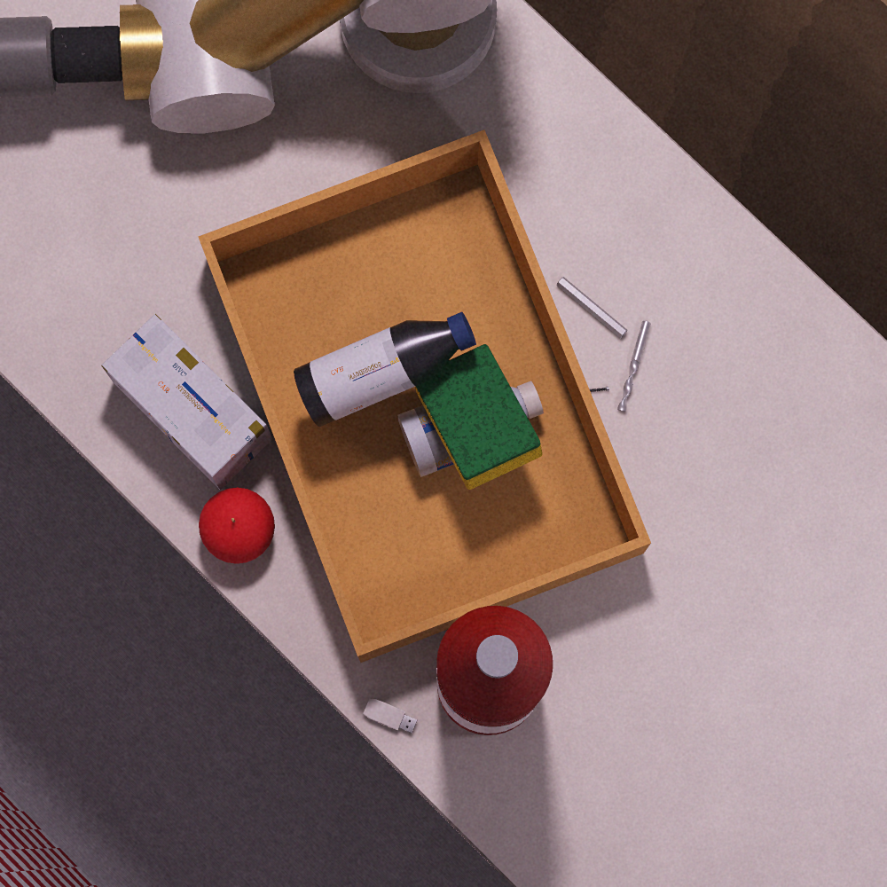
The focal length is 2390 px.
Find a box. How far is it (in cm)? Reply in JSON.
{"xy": [187, 401], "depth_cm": 199.3}
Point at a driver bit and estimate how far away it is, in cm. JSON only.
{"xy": [592, 307], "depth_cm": 207.6}
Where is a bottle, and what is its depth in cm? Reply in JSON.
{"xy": [492, 669], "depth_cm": 172.3}
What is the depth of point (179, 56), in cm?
200.4
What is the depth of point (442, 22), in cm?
197.3
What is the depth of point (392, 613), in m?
2.038
